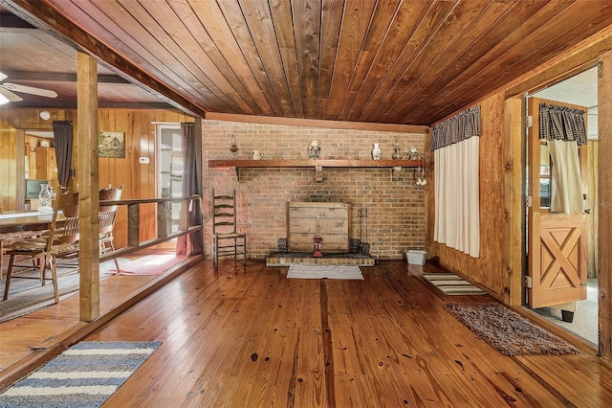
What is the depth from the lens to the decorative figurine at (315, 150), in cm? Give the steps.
Edge pixels: (315, 140), (313, 159)
True span across the view ~ 31.9 cm
Apparent span = sqrt((315 - 313)**2 + (159 - 140)**2) = 19 px
Focal length ~ 290 px
Depth = focal length * true span / apparent span = 290 * 31.9 / 19 = 486.9 cm
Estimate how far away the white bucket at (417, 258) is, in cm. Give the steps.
Edge pixels: (405, 254), (426, 254)
True span across the view ~ 34.2 cm
Apparent span = 426 - 405 = 21 px
Depth = focal length * true span / apparent span = 290 * 34.2 / 21 = 472.3 cm
